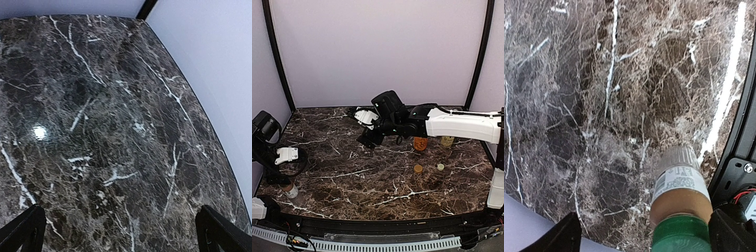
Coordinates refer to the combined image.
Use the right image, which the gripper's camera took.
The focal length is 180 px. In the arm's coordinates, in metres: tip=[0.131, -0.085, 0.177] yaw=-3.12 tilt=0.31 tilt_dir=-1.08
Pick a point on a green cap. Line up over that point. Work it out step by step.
Green cap: pixel (682, 236)
Where the gripper would land: (661, 147)
Gap right in the picture ≈ 0.022 m
Gap up in the picture ≈ -0.009 m
Picture right, in the arm's axes = (cos(yaw), sin(yaw)) = (cos(-3.12), sin(-3.12)) = (-1.000, -0.022)
Picture up, in the arm's axes = (-sin(yaw), cos(yaw)) = (0.022, -1.000)
Move = gap right × picture right + gap up × picture up = 0.022 × (-1.000, -0.022) + (-0.009) × (0.022, -1.000) = (-0.022, 0.009) m
Target = tip + move = (0.131, -0.085) + (-0.022, 0.009) = (0.109, -0.076) m
Length of the move = √((-0.022)² + 0.009²) = 0.024 m
Lined up to begin with (within 0.02 m)? 0.024 ≥ 0.02, so no
